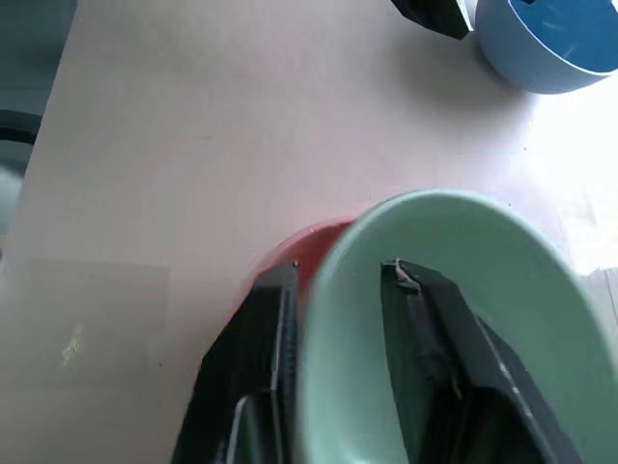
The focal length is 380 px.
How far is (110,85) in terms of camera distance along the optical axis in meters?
0.207

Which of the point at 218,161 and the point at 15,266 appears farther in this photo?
the point at 218,161

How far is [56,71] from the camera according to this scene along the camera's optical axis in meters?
0.203

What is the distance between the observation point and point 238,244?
0.204 metres

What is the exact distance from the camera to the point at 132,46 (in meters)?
0.218

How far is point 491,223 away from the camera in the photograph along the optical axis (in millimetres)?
127

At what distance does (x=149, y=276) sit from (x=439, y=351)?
15.6 centimetres

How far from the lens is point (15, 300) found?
16.2 cm

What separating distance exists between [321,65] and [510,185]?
6.82 inches

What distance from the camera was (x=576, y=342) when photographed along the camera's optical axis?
13.3 cm

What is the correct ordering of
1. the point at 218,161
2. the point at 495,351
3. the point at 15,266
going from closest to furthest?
the point at 495,351 → the point at 15,266 → the point at 218,161

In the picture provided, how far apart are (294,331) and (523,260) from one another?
0.102 m

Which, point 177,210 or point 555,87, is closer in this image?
point 177,210

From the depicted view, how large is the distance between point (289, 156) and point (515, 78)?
203mm

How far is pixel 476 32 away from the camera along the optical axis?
320 mm

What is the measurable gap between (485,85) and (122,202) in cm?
29.6

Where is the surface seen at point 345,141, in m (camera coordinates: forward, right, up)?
(0.252, 0.027, 0.060)

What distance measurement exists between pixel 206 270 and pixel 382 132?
154mm

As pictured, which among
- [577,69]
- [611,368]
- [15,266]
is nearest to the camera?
[611,368]

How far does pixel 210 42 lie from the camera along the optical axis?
0.237m

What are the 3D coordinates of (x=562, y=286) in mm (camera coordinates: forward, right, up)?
(134, 92, -19)

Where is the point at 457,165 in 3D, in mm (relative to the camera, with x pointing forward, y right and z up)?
(282, 114, 49)

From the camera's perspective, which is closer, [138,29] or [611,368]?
[611,368]
